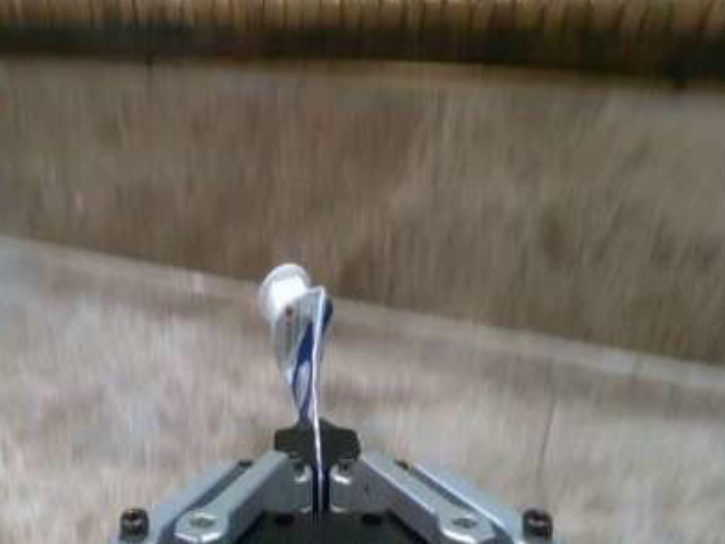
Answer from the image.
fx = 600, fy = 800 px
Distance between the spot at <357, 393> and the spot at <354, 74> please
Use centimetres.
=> They're about 15.9 centimetres apart.
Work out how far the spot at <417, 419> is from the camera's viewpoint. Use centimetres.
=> I'd estimate 35.1 centimetres.
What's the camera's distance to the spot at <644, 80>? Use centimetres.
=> The spot at <644, 80> sits about 36.3 centimetres away.
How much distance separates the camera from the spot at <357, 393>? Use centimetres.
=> 36.8 centimetres, roughly.
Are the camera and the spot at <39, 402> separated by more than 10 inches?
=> yep
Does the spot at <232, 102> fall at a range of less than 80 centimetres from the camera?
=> yep
